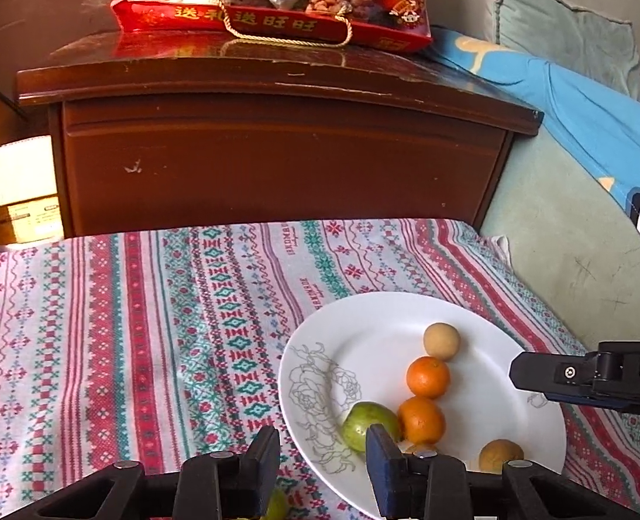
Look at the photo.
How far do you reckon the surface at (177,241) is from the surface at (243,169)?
Just about 8.5 centimetres.
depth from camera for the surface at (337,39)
Approximately 51.9 centimetres.
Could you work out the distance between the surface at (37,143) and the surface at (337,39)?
I get 38.3 centimetres.
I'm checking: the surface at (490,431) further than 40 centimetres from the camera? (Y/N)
N
